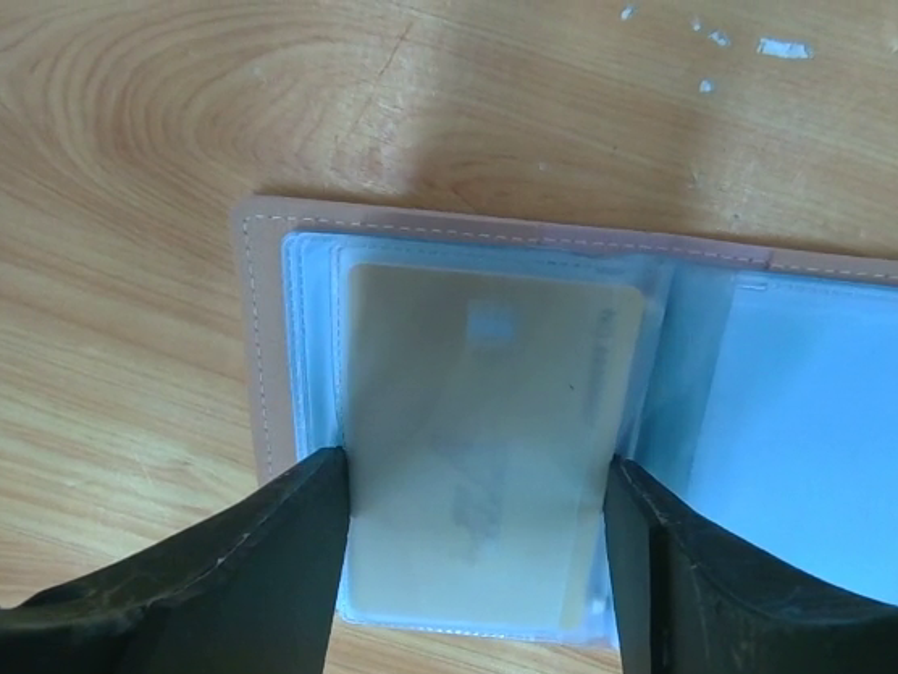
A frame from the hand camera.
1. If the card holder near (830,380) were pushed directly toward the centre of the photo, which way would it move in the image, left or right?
left
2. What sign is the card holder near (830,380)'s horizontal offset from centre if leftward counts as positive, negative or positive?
negative
